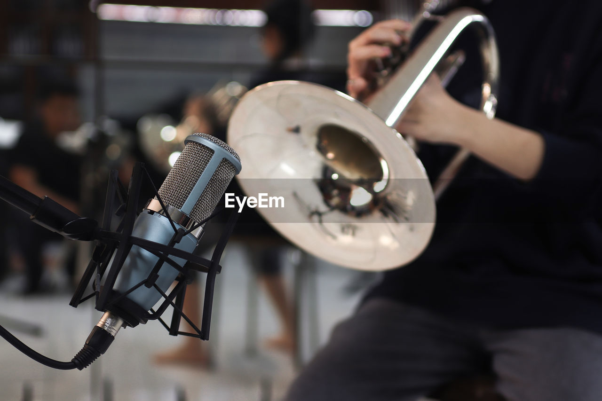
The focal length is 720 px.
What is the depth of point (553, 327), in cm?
88.7
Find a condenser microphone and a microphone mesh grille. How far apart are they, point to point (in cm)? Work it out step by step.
Condenser microphone: pixel (156, 227), depth ~ 58.3 cm
Microphone mesh grille: pixel (193, 175), depth ~ 60.0 cm
Gap across the image ~ 5.1 cm
Depth gap = 60.0 - 58.3 = 1.7 cm
Total distance = sqrt(gap across the image**2 + depth gap**2) = sqrt(5.1**2 + 1.7**2) = 5.4 cm
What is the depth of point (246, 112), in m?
0.808
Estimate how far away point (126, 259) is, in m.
0.574
